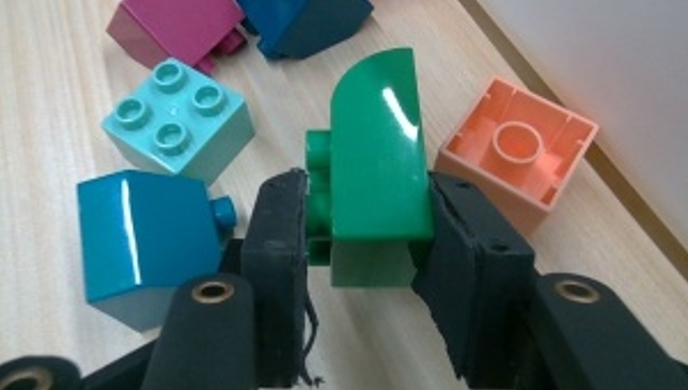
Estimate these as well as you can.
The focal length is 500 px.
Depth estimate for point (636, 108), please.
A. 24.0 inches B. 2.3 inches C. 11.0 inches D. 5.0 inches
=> D
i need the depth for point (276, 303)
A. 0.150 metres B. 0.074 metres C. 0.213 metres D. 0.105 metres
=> B
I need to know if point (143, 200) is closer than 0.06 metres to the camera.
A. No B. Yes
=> A
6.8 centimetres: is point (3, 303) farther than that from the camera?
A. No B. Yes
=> B
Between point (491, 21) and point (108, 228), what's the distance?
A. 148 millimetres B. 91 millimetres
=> A
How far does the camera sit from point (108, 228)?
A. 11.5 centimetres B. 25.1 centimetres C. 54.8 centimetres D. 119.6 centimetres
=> A
